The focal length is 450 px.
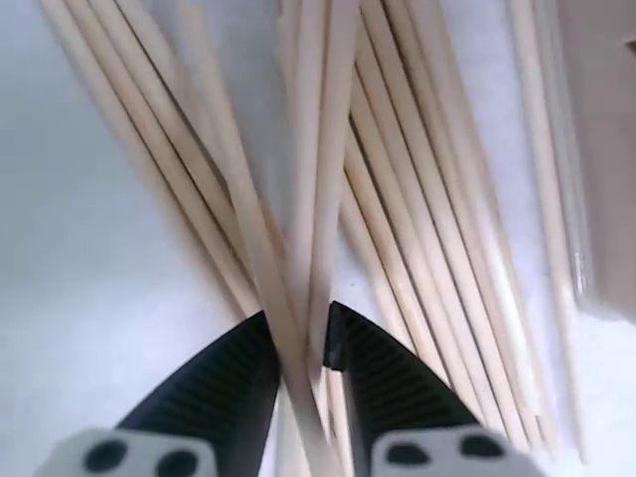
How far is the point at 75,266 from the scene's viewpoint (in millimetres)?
125

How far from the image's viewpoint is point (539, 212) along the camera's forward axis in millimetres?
139

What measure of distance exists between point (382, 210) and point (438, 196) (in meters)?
0.02

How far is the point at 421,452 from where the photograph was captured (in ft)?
0.24

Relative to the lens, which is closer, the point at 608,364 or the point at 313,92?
the point at 313,92

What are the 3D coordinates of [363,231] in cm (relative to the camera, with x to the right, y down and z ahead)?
(1.0, -0.2, 13.0)

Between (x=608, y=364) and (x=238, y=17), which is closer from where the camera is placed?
(x=238, y=17)

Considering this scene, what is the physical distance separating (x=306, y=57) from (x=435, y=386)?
0.274ft

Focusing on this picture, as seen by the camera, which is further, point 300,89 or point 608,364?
point 608,364

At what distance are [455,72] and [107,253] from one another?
10.8cm

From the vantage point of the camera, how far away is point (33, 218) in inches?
4.75

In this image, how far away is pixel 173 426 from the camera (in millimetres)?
80

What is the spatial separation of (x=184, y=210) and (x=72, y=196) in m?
0.03

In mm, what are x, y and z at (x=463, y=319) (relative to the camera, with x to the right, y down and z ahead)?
(42, 25, 139)

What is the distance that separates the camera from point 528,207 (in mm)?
138

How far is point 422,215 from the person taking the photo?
0.430 ft

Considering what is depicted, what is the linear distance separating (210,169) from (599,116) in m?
0.10

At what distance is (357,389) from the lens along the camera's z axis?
93 millimetres

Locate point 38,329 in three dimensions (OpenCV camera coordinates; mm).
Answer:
(-82, 26, 128)

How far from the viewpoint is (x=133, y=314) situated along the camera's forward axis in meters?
0.13

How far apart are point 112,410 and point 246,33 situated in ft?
0.38
